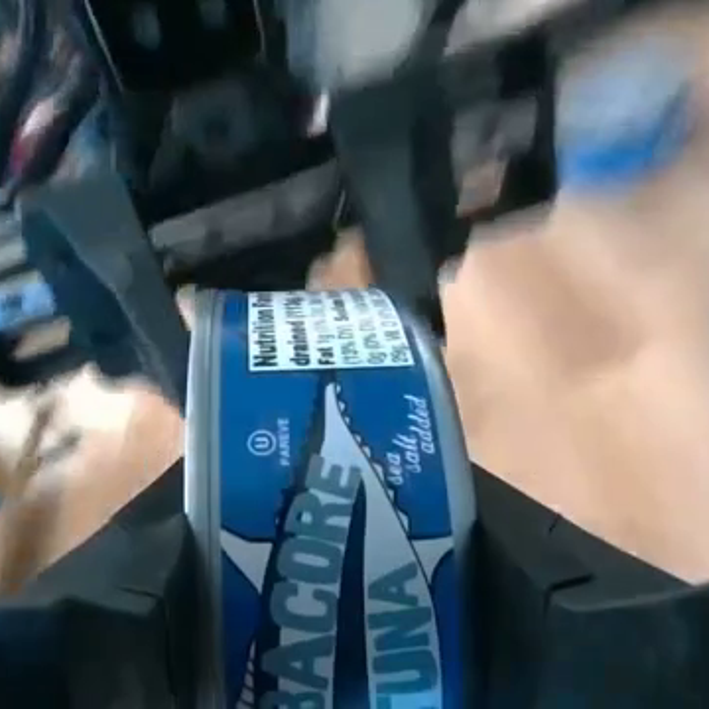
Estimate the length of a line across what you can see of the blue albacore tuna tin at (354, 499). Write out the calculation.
Physical span ≈ 3.5 cm
Edge pixels: (186, 501), (473, 498)
Span in the image = √((473 − 186)² + (501 − 498)²) = 287 px
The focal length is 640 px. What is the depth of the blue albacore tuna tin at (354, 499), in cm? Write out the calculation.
Distance from the camera = focal length × physical span ÷ span in the image = 640 × 3.5 ÷ 287 = 7.8 cm
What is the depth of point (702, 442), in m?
0.25
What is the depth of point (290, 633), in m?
0.07
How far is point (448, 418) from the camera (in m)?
0.08
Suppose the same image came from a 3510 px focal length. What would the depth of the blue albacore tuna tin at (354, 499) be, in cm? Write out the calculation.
Distance from the camera = focal length × physical span ÷ span in the image = 3510 × 3.5 ÷ 287 = 42.8 cm
